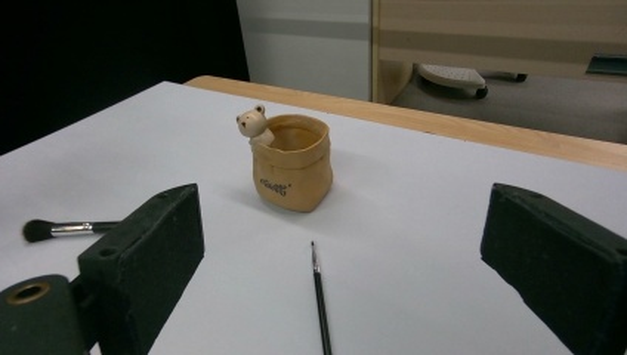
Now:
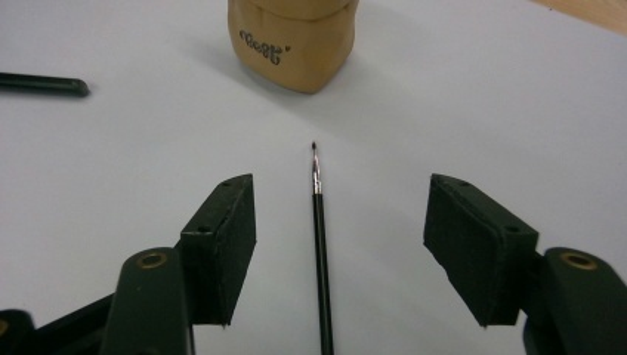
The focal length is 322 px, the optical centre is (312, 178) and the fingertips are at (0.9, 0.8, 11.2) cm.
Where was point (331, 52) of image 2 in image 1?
[318, 184]
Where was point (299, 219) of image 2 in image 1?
[305, 292]
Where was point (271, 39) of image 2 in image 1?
[279, 181]
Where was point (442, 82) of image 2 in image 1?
[400, 194]
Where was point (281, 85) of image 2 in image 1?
[288, 208]
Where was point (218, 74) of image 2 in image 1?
[246, 207]
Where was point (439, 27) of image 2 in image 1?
[394, 161]
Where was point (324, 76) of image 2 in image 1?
[315, 199]
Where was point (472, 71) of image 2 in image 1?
[421, 185]
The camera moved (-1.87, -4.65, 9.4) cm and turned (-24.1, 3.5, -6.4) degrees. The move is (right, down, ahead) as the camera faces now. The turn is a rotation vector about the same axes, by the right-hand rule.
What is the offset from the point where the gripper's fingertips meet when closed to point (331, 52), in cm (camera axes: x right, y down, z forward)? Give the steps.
Match in image 1: (318, 184)
Lens distortion: small
With the camera's turn undone = (318, 184) rotated by (24.1, -3.5, 6.4) degrees = (305, 41)
Parallax in x = 305 - 331 = -26 px
Pixels from centre = 305 - 312 = -7 px
Depth = (focal length × move right - pixels from centre × move ahead) / parallax = (322 × (-1.87) - (-7) × 9.4) / (-26) = (-602.14 - (-65.8)) / (-26) = -536.34 / (-26) = 20.6 cm
Right of the camera = (x - centre x) × depth / focal length = (331 - 312) × 20.6 / 322 = 1.2 cm
Down from the camera = (y - centre y) × depth / focal length = (52 - 178) × 20.6 / 322 = -8.1 cm
From the fingertips = (right, down, depth) - fingertips = (1.2, -8.1, 20.6) - (0.9, 0.8, 11.2) = (0.3, -8.9, 9.4) cm
Is that point where the fingertips would close? no
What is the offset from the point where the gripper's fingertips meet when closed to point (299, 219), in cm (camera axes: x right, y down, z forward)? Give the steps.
Match in image 1: (305, 292)
Lens distortion: small
With the camera's turn undone = (305, 292) rotated by (24.1, -3.5, 6.4) degrees = (281, 150)
Parallax in y = 150 - 219 = -69 px
Pixels from centre = 150 - 178 = -28 px
Depth = (focal length × move down - pixels from centre × move ahead) / parallax = (322 × (-4.65) - (-28) × 9.4) / (-69) = (-1497.3 - (-263.2)) / (-69) = -1234.1 / (-69) = 17.9 cm
Right of the camera = (x - centre x) × depth / focal length = (299 - 312) × 17.9 / 322 = -0.7 cm
Down from the camera = (y - centre y) × depth / focal length = (219 - 178) × 17.9 / 322 = 2.3 cm
From the fingertips = (right, down, depth) - fingertips = (-0.7, 2.3, 17.9) - (0.9, 0.8, 11.2) = (-1.6, 1.5, 6.7) cm
Is that point where the fingertips would close? no
